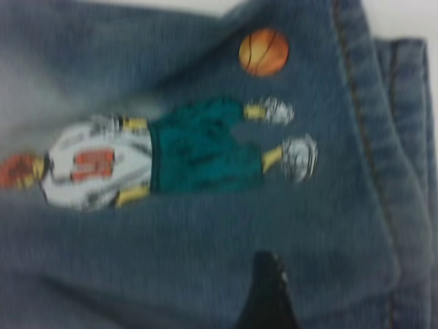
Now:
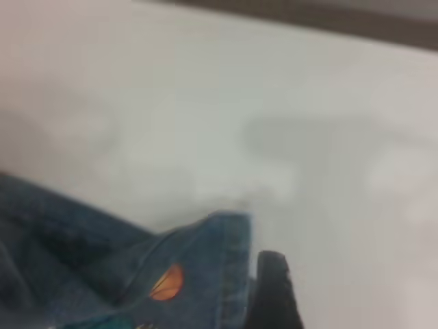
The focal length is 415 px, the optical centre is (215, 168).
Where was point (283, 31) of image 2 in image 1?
out of view
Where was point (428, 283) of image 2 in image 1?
out of view
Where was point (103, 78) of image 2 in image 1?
out of view
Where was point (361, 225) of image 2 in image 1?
out of view
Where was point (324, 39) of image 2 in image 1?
out of view
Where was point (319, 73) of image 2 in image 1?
out of view
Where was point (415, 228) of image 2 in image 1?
out of view
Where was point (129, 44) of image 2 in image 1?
out of view
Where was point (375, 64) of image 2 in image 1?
out of view
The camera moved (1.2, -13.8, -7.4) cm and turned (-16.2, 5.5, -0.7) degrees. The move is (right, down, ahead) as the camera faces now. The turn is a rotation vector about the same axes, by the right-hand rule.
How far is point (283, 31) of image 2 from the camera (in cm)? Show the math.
Same point in image 1: out of view, so can't triangulate
Depth: about 30.4 cm
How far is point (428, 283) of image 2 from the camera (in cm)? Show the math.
Same point in image 1: out of view, so can't triangulate
Depth: about 30.0 cm
